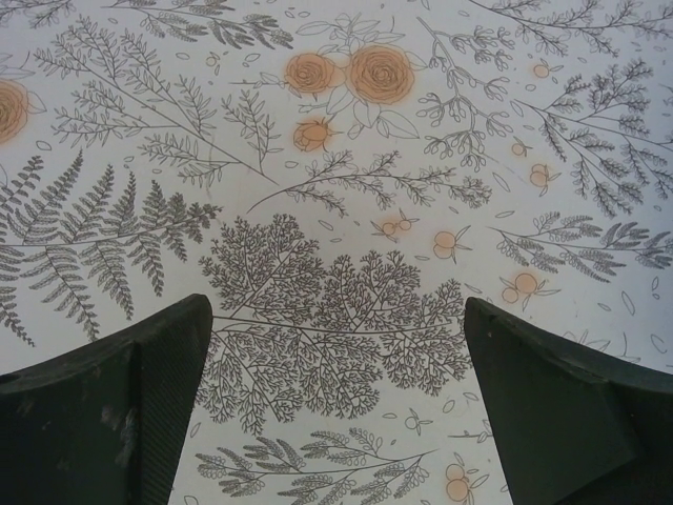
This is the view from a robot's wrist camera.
<question>Please tell me the depth of the surface at <209, 121> as seen from the camera. (in cm) Format: JSON</question>
<answer>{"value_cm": 22.8}</answer>
<question>Q: distance between the surface at <592, 23> and the surface at <625, 41>? (in cm) Format: JSON</question>
<answer>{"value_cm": 2.2}</answer>
<question>What's the camera depth reading for the surface at <592, 23>? (in cm) Format: JSON</question>
<answer>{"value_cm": 25.3}</answer>
<question>depth check: the surface at <625, 41> vs the surface at <20, 291>, which is farther
Format: JSON</question>
<answer>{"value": "surface at <625, 41>"}</answer>
<question>What's the camera's distance to the surface at <461, 52>? (in cm) Format: JSON</question>
<answer>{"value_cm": 24.5}</answer>
<question>Give me the range from the camera to the surface at <435, 253>. (in cm) Format: JSON</question>
<answer>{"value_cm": 21.8}</answer>
<question>What depth would a depth sensor at the camera report for the surface at <409, 98>? (in cm) Format: JSON</question>
<answer>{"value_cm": 23.7}</answer>
